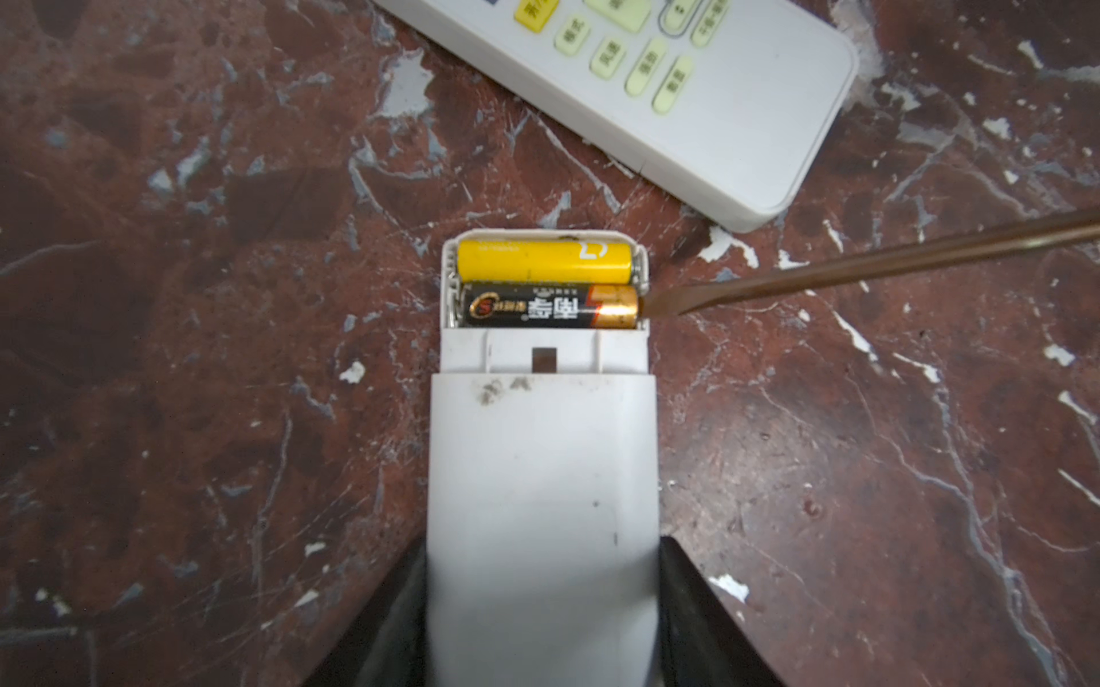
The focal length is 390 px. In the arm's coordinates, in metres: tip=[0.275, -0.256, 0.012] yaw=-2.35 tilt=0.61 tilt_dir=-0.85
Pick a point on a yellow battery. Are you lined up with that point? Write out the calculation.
Yellow battery: pixel (490, 261)
Spot straight below the gripper: (544, 565)
Error right in the picture ≈ -0.014 m
Error up in the picture ≈ 0.068 m
Picture right, in the arm's axes = (cos(yaw), sin(yaw)) = (cos(-2.35), sin(-2.35)) = (-0.703, -0.711)
Picture up, in the arm's axes = (-sin(yaw), cos(yaw)) = (0.711, -0.703)
Move = error right × picture right + error up × picture up = -0.014 × (-0.703, -0.711) + 0.068 × (0.711, -0.703) = (0.058, -0.038) m
New position = tip + move = (0.275, -0.256) + (0.058, -0.038) = (0.333, -0.294) m
Distance to move = √(0.058² + (-0.038)²) = 0.069 m
Lined up (within 0.02 m)? 0.069 ≥ 0.02, so no
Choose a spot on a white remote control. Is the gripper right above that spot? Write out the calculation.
White remote control: pixel (704, 89)
Spot straight below the gripper: (544, 565)
Error right in the picture ≈ 0.040 m
Error up in the picture ≈ 0.110 m
Picture right, in the arm's axes = (cos(yaw), sin(yaw)) = (cos(-2.35), sin(-2.35)) = (-0.703, -0.711)
Picture up, in the arm's axes = (-sin(yaw), cos(yaw)) = (0.711, -0.703)
Move = error right × picture right + error up × picture up = 0.040 × (-0.703, -0.711) + 0.110 × (0.711, -0.703) = (0.050, -0.106) m
New position = tip + move = (0.275, -0.256) + (0.050, -0.106) = (0.325, -0.362) m
Distance to move = √(0.050² + (-0.106)²) = 0.117 m
Lined up (within 0.02 m)? 0.117 ≥ 0.02, so no
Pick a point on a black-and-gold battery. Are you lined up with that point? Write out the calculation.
Black-and-gold battery: pixel (563, 306)
Spot straight below the gripper: (544, 565)
Error right in the picture ≈ 0.004 m
Error up in the picture ≈ 0.057 m
Picture right, in the arm's axes = (cos(yaw), sin(yaw)) = (cos(-2.35), sin(-2.35)) = (-0.703, -0.711)
Picture up, in the arm's axes = (-sin(yaw), cos(yaw)) = (0.711, -0.703)
Move = error right × picture right + error up × picture up = 0.004 × (-0.703, -0.711) + 0.057 × (0.711, -0.703) = (0.038, -0.043) m
New position = tip + move = (0.275, -0.256) + (0.038, -0.043) = (0.313, -0.299) m
Distance to move = √(0.038² + (-0.043)²) = 0.057 m
Lined up (within 0.02 m)? 0.057 ≥ 0.02, so no
